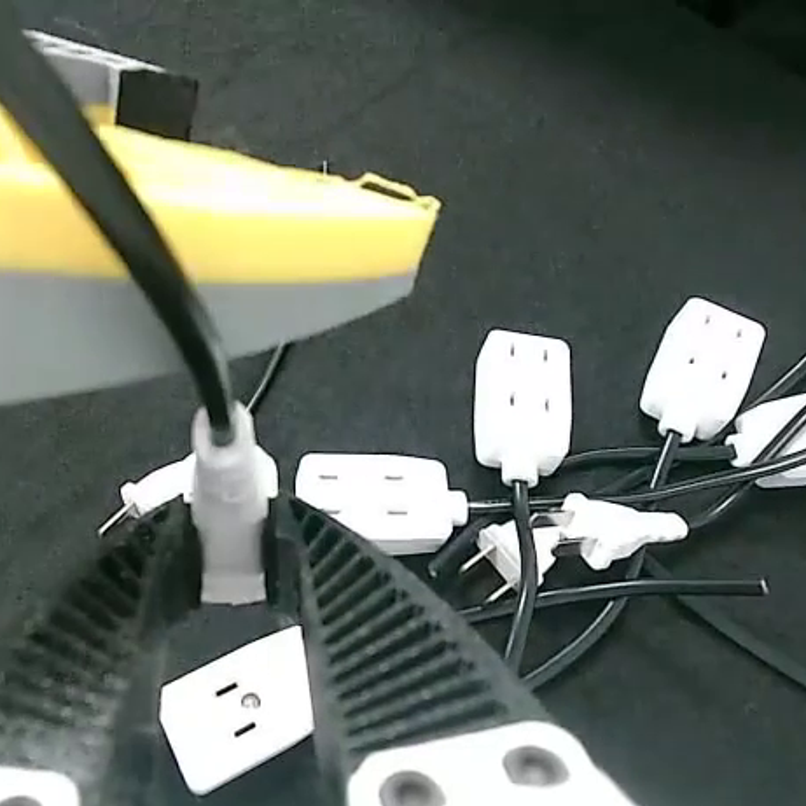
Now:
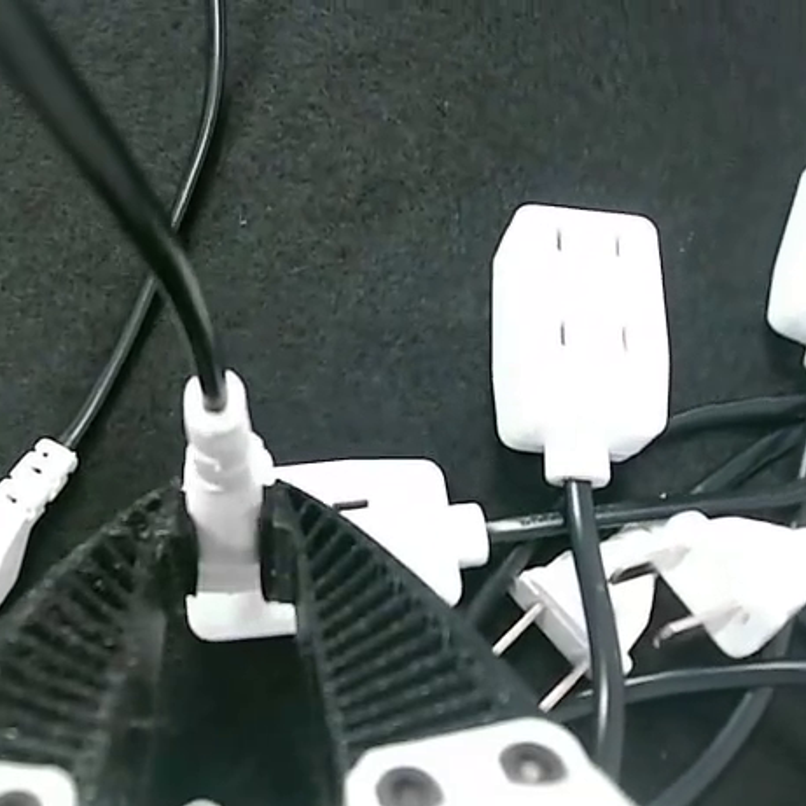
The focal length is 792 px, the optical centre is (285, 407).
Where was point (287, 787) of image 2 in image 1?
hidden
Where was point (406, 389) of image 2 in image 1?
[421, 427]
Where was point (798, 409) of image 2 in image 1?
[653, 455]
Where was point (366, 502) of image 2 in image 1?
[401, 477]
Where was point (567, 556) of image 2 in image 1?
[511, 523]
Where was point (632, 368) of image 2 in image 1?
[548, 415]
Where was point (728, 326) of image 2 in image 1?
[616, 408]
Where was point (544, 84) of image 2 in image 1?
[513, 265]
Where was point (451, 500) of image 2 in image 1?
[449, 486]
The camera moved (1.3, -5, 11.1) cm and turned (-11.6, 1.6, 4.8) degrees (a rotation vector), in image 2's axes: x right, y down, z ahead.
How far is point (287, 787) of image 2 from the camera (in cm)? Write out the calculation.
Match in image 1: hidden, so can't triangulate
Depth ≈ 14.4 cm
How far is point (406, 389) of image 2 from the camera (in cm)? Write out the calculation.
Match in image 1: (421, 427)
Lens distortion: small
Corrected for the turn = (421, 427) rotated by (11.6, -1.6, -4.8) degrees = (395, 255)
Shift in y = 255 - 389 = -134 px
Pixels from centre = 255 - 407 = -152 px
Depth = (focal length * move down - pixels from centre * move ahead) / shift = (792 * (-5) - (-152) * 11.1) / (-134) = (-3960 - (-1687.2)) / (-134) = -2272.8 / (-134) = 17.0 cm
